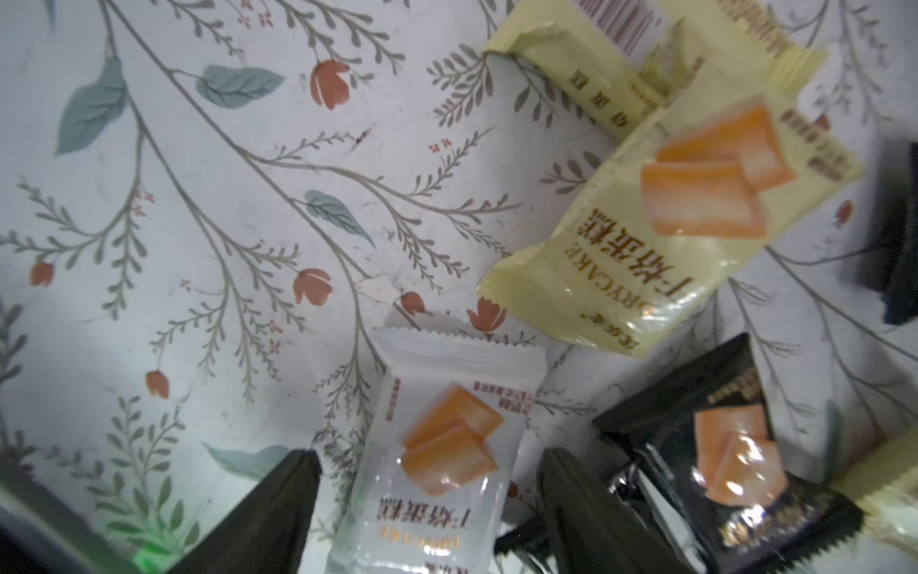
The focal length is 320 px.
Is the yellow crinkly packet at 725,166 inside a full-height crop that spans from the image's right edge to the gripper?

yes

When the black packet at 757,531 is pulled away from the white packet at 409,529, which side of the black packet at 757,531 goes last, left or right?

left

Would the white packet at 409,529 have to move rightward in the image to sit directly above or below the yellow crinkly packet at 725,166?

yes

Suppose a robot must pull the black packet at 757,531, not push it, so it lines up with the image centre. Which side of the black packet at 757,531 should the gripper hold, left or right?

left

